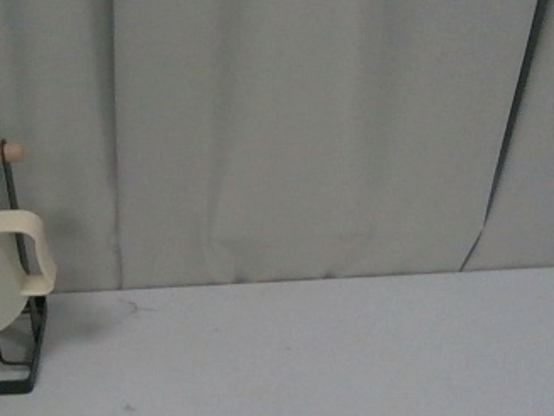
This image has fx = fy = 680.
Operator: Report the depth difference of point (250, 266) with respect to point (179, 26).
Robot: 13.7 cm
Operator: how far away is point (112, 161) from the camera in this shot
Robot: 55.3 cm
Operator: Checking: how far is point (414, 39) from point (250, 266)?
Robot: 24.0 cm
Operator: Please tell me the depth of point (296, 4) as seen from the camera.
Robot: 52.2 cm
